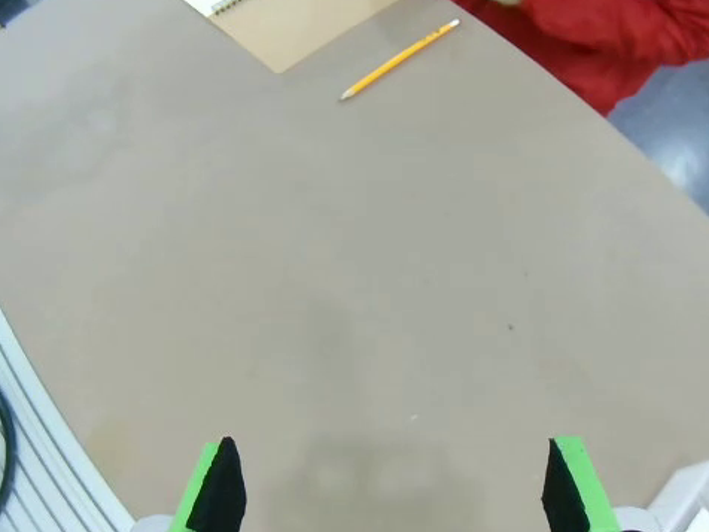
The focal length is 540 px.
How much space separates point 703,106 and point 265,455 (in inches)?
78.14

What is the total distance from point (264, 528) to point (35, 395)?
37.0 cm

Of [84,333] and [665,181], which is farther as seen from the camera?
[665,181]

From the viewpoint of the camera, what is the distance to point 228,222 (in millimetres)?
485

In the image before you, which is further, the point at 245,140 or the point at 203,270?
the point at 245,140

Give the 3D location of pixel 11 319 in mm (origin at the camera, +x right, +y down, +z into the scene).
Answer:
(-337, 46, 453)

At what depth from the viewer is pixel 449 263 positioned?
46.7cm

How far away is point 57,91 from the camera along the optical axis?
0.557 metres

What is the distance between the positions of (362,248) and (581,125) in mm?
271

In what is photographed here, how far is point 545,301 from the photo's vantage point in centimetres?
45.2

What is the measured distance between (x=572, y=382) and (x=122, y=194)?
45.3 cm

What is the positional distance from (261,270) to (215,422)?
0.444ft

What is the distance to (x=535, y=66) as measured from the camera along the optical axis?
0.555 meters

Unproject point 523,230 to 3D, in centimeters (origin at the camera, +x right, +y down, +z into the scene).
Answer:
(15.4, -3.4, 47.8)

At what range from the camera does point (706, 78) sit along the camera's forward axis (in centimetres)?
170.8

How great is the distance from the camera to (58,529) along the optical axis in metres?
0.511

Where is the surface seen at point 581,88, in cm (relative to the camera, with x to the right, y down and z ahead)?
(32.5, -26.4, 71.3)

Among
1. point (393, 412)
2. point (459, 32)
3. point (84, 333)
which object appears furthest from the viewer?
point (459, 32)

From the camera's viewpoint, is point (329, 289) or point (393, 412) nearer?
point (393, 412)

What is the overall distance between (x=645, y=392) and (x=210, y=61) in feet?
1.819

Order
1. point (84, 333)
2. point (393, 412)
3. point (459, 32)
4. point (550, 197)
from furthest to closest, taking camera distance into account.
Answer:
point (459, 32) → point (550, 197) → point (84, 333) → point (393, 412)

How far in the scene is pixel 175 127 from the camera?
0.527 m

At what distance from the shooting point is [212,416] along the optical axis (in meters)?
0.420
